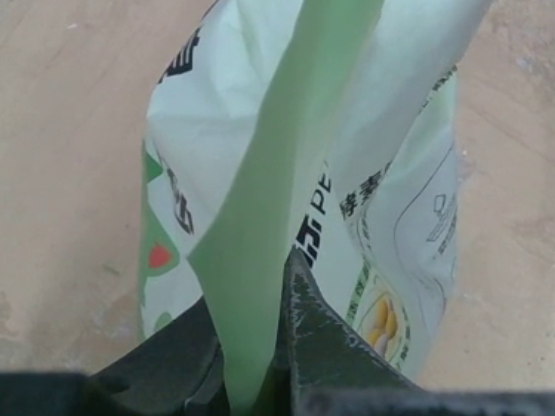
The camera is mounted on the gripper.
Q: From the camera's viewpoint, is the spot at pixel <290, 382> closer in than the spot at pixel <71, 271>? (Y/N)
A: Y
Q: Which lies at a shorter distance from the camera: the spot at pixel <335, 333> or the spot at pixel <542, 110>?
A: The spot at pixel <335, 333> sits closer.
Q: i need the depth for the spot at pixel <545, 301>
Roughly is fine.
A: The spot at pixel <545, 301> sits about 393 millimeters away.
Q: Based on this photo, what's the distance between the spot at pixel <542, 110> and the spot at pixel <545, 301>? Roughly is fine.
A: About 143 millimeters apart.
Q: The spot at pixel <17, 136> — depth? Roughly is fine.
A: That's 463 millimeters.
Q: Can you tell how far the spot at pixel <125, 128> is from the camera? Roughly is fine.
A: Maybe 462 millimeters.
